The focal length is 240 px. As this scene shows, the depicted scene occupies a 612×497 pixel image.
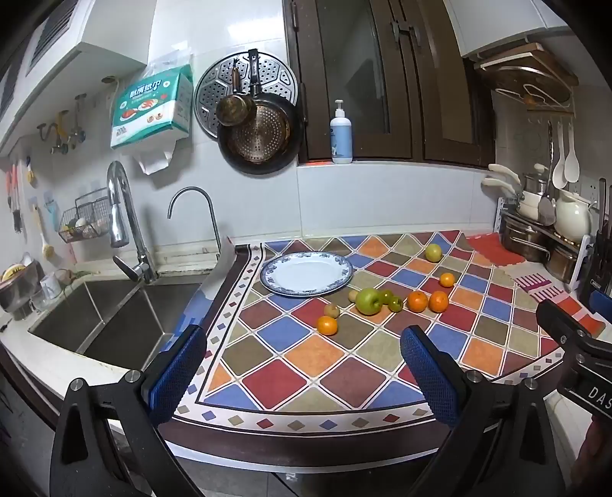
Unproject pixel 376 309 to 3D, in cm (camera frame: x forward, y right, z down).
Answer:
(39.8, 13.0, 8.8)

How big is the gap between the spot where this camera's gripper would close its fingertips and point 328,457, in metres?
0.186

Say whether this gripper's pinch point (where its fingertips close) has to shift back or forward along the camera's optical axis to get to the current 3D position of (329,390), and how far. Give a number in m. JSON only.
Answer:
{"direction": "forward", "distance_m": 0.142}

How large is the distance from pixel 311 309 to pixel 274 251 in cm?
27.7

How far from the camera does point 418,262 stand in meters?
0.578

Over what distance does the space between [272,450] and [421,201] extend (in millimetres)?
718

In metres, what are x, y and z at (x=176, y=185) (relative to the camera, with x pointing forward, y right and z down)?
(0.613, -0.384, -0.225)

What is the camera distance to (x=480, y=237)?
0.655 metres

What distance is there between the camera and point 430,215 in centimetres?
66.4

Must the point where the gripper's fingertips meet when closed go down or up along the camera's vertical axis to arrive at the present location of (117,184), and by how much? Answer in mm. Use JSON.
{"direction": "up", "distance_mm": 206}

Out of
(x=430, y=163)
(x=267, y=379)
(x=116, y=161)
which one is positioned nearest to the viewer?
(x=267, y=379)

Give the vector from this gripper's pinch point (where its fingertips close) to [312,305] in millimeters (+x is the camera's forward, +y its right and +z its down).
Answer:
(324, 19, 55)

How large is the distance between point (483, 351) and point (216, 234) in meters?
0.641

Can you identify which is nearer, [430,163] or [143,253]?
[143,253]

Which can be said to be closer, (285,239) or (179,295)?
(179,295)

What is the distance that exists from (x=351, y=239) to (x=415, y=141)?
39.4 cm

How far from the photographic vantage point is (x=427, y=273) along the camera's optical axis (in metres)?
0.520

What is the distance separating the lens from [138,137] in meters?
0.429

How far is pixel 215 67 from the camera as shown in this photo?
1.505ft

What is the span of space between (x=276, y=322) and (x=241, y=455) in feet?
0.827

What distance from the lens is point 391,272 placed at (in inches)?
21.52

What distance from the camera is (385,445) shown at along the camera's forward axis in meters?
0.186

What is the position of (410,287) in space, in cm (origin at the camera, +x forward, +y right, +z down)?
(47.8, 23.6, 6.1)

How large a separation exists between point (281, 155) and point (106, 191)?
1.460 feet

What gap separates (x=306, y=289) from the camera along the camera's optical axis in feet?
1.651

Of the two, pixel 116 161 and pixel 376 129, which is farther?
pixel 376 129

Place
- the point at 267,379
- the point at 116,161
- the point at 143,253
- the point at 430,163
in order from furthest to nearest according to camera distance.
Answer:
the point at 430,163 → the point at 143,253 → the point at 116,161 → the point at 267,379
